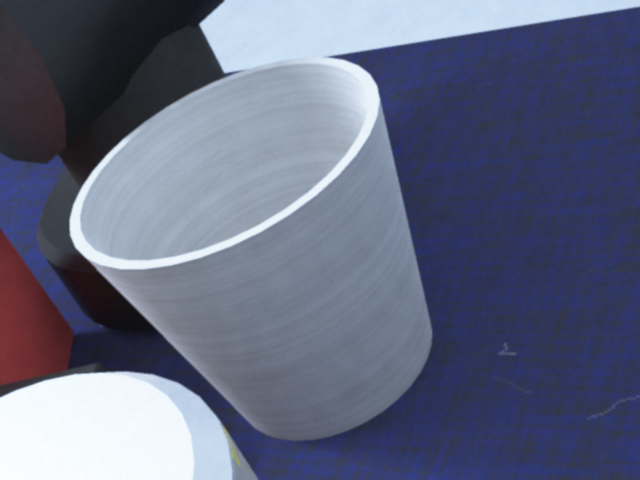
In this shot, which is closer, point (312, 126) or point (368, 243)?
point (368, 243)

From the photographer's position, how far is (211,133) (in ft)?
1.120

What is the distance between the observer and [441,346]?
329 millimetres

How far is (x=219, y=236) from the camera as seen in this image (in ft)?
1.147

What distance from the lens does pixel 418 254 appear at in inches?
14.46

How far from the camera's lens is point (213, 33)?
2250 millimetres

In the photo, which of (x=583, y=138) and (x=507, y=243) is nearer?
(x=507, y=243)

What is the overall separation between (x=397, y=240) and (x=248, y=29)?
1944 millimetres

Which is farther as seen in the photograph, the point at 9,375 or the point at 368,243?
the point at 9,375

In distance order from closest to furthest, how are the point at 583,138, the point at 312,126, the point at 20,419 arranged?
the point at 20,419
the point at 312,126
the point at 583,138

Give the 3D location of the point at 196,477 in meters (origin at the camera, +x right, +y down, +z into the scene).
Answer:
(-0.017, 0.033, 0.159)

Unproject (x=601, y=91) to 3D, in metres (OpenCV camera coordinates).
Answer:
(0.097, -0.051, 0.398)

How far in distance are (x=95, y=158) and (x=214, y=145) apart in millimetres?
52

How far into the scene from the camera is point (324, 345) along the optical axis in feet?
0.964

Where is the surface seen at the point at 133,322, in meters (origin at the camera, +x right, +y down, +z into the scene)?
(-0.063, 0.028, 0.388)

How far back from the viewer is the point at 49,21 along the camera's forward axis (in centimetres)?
32.1

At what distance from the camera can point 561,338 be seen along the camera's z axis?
1.025 feet

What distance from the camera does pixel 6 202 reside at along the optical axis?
1.710 ft

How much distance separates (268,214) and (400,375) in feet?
0.227

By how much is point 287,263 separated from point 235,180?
80mm

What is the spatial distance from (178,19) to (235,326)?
4.82 inches

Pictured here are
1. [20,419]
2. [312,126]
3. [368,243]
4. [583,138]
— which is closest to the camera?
[20,419]

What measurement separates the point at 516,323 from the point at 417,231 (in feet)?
0.209
